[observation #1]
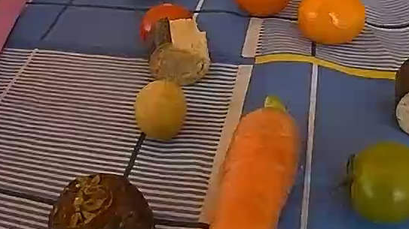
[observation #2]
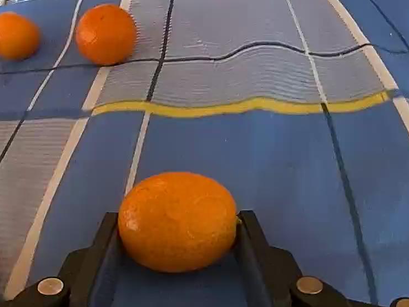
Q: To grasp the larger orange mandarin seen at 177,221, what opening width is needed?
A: Approximately 0.039 metres.
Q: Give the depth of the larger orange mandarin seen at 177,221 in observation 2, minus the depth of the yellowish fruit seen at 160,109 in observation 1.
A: -0.106 metres.
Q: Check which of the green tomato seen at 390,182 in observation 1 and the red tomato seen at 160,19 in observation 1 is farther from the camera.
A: The red tomato.
